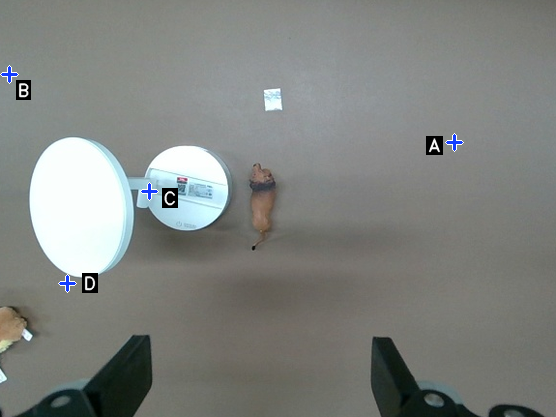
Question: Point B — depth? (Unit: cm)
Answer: Roughly 54.1 cm.

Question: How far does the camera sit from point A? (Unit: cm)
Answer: Roughly 52.7 cm.

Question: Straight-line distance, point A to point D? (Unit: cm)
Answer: Roughly 61.8 cm.

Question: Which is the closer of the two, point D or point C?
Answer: Point C.

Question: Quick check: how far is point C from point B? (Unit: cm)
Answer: Roughly 31.5 cm.

